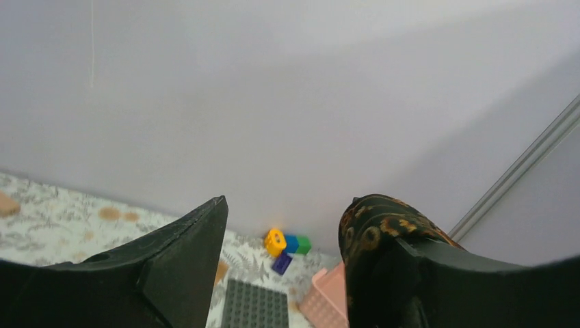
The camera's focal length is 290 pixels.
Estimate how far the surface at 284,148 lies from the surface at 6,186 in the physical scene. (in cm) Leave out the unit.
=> 52.3
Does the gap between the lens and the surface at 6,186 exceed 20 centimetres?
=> Yes.
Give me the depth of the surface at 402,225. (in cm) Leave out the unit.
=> 9.7
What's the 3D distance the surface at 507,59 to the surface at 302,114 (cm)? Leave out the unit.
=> 44.3
